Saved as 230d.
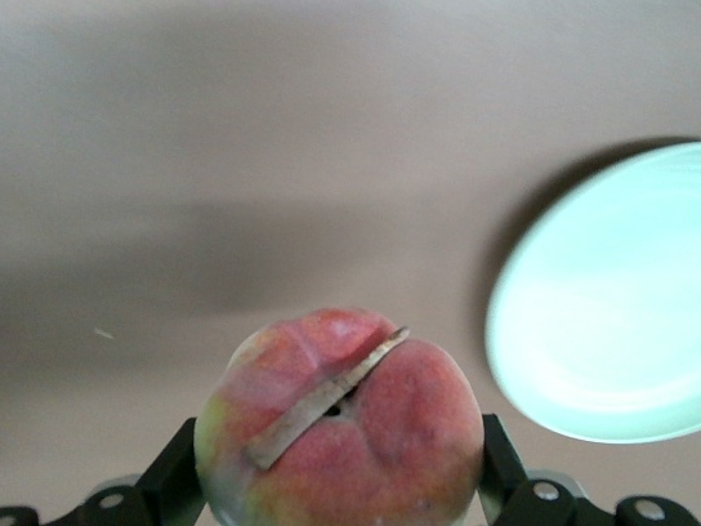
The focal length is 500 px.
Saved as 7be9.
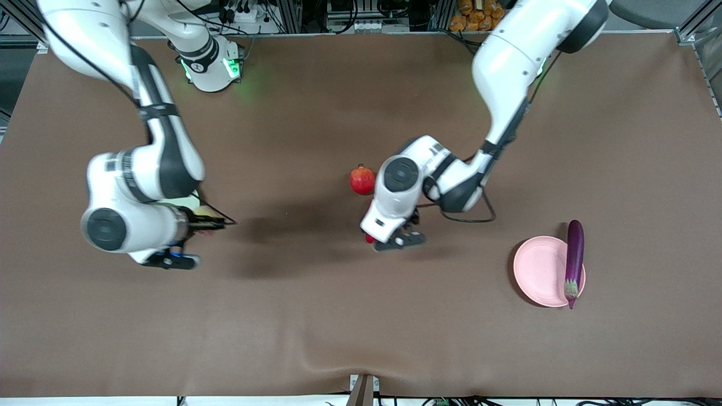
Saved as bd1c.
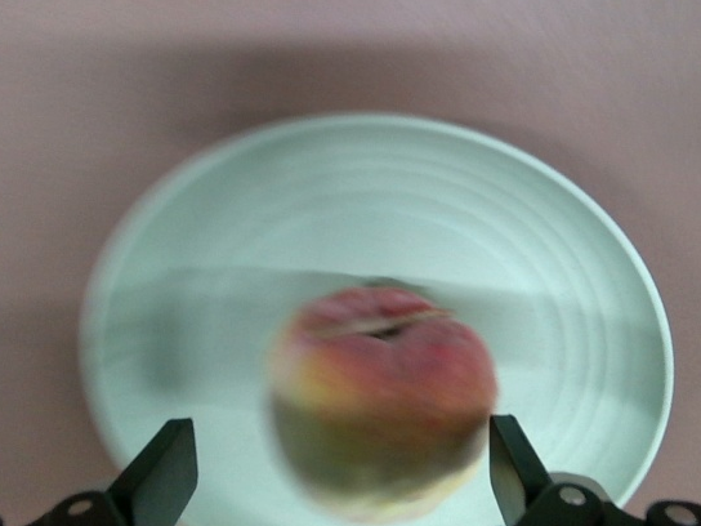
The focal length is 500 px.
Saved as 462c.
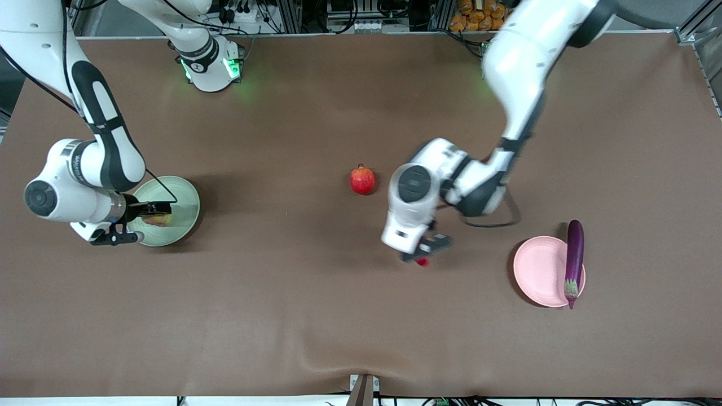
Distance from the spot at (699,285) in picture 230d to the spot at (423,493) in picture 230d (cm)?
Roughly 29.1 centimeters.

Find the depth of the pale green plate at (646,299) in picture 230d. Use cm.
Around 32.1 centimeters.

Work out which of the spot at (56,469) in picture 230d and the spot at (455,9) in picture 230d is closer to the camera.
The spot at (455,9) in picture 230d is closest.

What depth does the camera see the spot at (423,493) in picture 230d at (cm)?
Maybe 12.1 centimeters.

